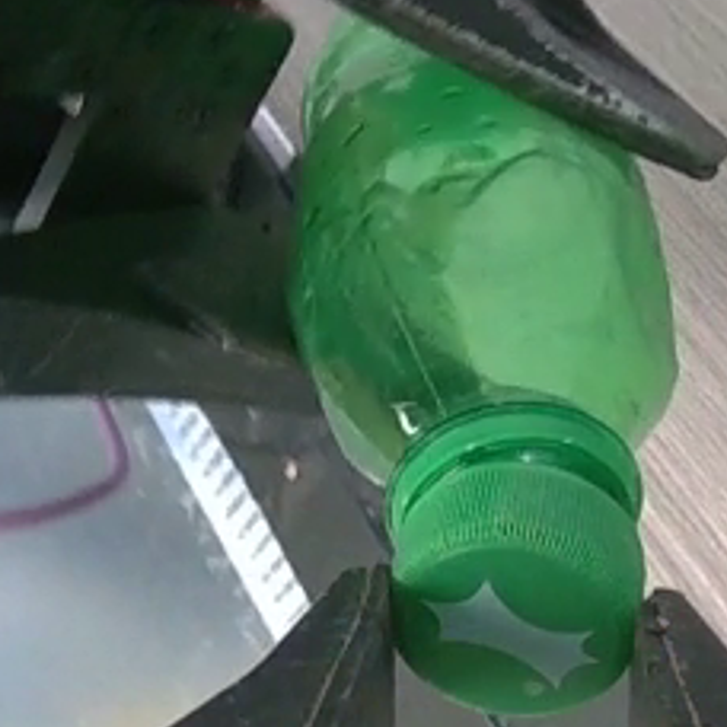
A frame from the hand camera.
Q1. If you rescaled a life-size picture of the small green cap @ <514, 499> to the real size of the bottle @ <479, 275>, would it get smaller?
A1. no

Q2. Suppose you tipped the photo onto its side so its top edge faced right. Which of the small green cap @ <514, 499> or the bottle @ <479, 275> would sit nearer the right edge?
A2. the bottle

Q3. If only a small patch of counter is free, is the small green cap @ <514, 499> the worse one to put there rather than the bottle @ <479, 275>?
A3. no

